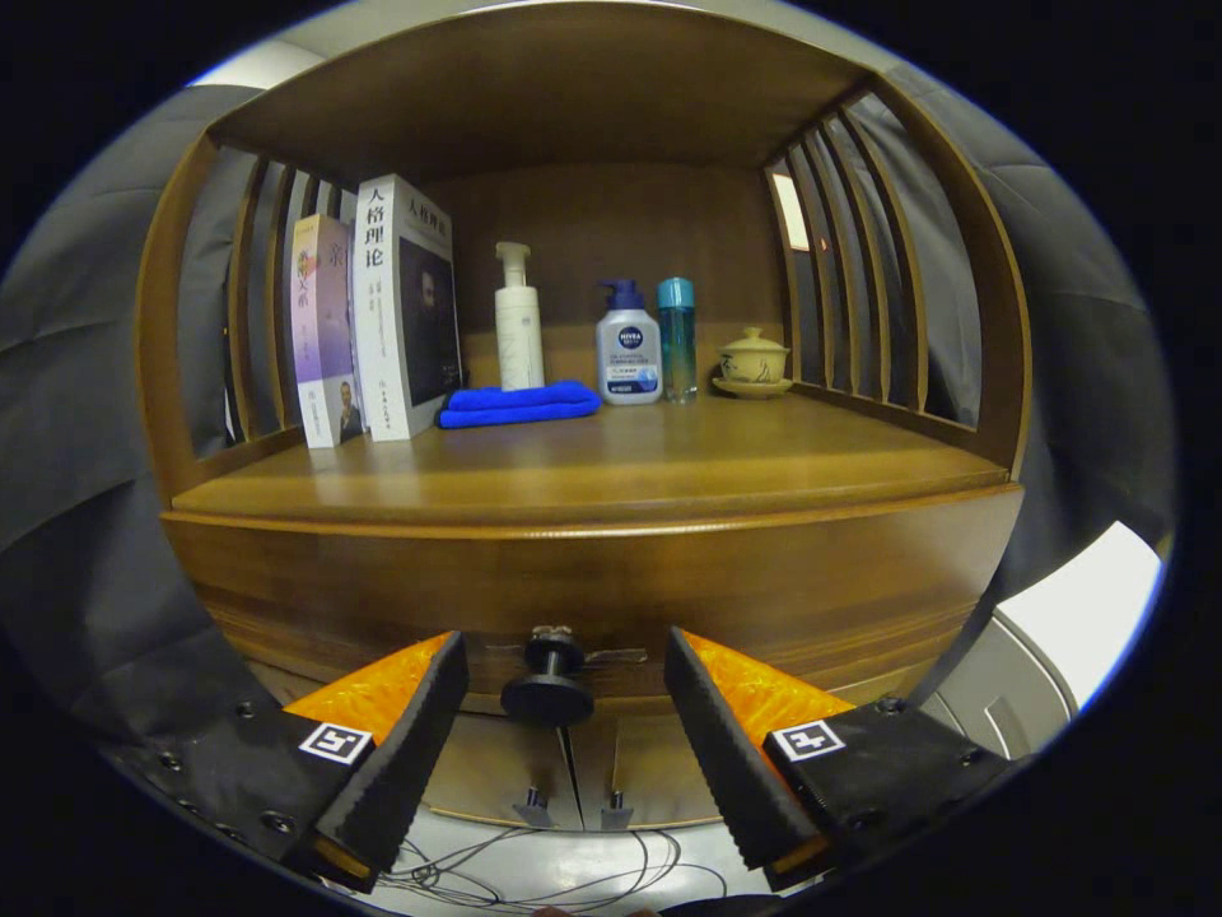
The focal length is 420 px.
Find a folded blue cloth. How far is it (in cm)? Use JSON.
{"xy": [519, 404], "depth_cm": 33.7}
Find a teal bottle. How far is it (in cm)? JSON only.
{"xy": [677, 334], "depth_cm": 37.3}
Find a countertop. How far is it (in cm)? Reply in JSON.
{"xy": [614, 471], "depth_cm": 19.7}
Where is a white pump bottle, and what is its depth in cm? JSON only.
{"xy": [517, 325], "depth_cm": 37.5}
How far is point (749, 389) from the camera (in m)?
0.39
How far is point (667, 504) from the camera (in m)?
0.16
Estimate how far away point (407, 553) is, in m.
0.16
